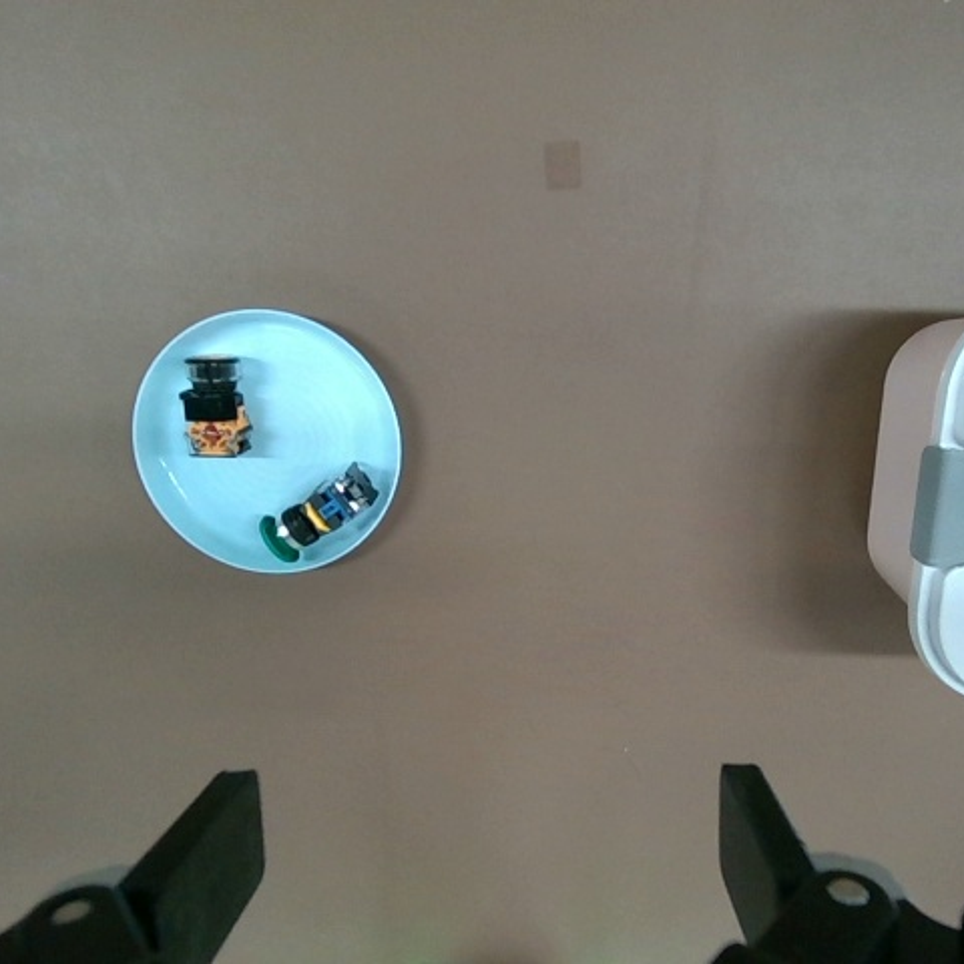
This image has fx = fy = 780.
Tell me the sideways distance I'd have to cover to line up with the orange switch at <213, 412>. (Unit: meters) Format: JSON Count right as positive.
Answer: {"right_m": -0.210}
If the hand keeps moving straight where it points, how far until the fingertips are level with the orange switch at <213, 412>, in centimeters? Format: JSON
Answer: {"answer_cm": 35.9}
